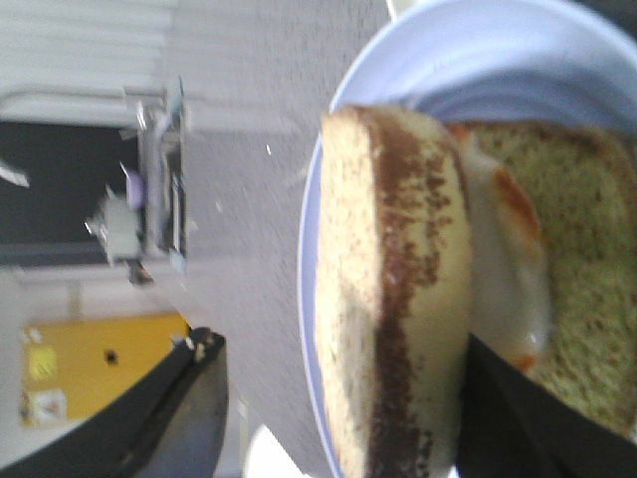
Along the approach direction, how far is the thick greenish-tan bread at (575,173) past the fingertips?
23 mm.
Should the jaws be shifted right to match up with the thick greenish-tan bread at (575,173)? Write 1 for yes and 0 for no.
1
